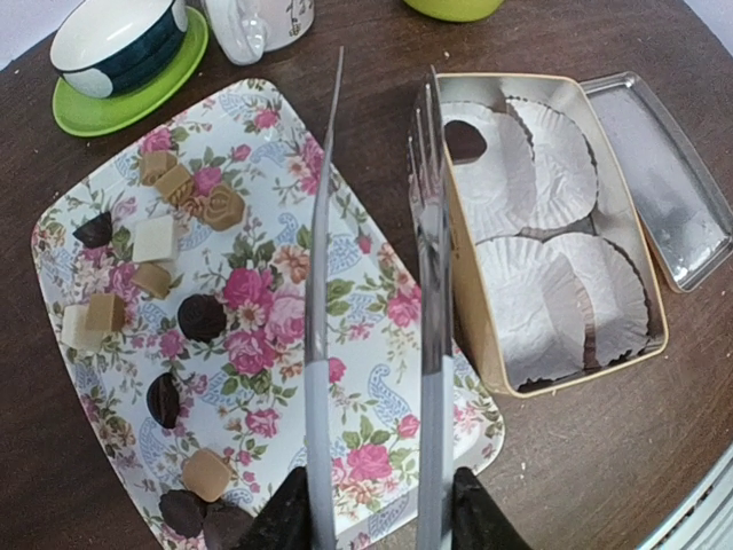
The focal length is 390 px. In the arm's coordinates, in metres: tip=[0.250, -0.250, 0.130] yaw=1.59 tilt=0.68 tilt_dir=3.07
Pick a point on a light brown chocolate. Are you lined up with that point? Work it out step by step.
Light brown chocolate: pixel (105, 314)
Spot straight below the gripper: (365, 432)
Error right in the picture ~ -0.157 m
Error up in the picture ~ 0.059 m
Picture right, in the arm's axes = (cos(yaw), sin(yaw)) = (cos(1.59), sin(1.59)) = (-0.019, 1.000)
Picture up, in the arm's axes = (-sin(yaw), cos(yaw)) = (-1.000, -0.019)
Move = error right * picture right + error up * picture up = -0.157 * (-0.019, 1.000) + 0.059 * (-1.000, -0.019) = (-0.056, -0.158) m
Goal = tip + move = (0.250, -0.250) + (-0.056, -0.158) = (0.194, -0.408) m
Distance to move = sqrt((-0.056)**2 + (-0.158)**2) = 0.168 m
Lined up (within 0.02 m)? 0.168 >= 0.02, so no
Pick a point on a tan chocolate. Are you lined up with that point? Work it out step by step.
Tan chocolate: pixel (151, 277)
Spot straight below the gripper: (365, 432)
Error right in the picture ~ -0.125 m
Error up in the picture ~ 0.081 m
Picture right, in the arm's axes = (cos(yaw), sin(yaw)) = (cos(1.59), sin(1.59)) = (-0.019, 1.000)
Picture up, in the arm's axes = (-sin(yaw), cos(yaw)) = (-1.000, -0.019)
Move = error right * picture right + error up * picture up = -0.125 * (-0.019, 1.000) + 0.081 * (-1.000, -0.019) = (-0.079, -0.127) m
Goal = tip + move = (0.250, -0.250) + (-0.079, -0.127) = (0.171, -0.377) m
Distance to move = sqrt((-0.079)**2 + (-0.127)**2) = 0.150 m
Lined up (within 0.02 m)? 0.150 >= 0.02, so no
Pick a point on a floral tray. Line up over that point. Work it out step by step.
Floral tray: pixel (243, 138)
Spot straight below the gripper: (365, 432)
Error right in the picture ~ -0.086 m
Error up in the picture ~ 0.187 m
Picture right, in the arm's axes = (cos(yaw), sin(yaw)) = (cos(1.59), sin(1.59)) = (-0.019, 1.000)
Picture up, in the arm's axes = (-sin(yaw), cos(yaw)) = (-1.000, -0.019)
Move = error right * picture right + error up * picture up = -0.086 * (-0.019, 1.000) + 0.187 * (-1.000, -0.019) = (-0.185, -0.090) m
Goal = tip + move = (0.250, -0.250) + (-0.185, -0.090) = (0.065, -0.340) m
Distance to move = sqrt((-0.185)**2 + (-0.090)**2) = 0.206 m
Already lined up (within 0.02 m)? 0.206 >= 0.02, so no
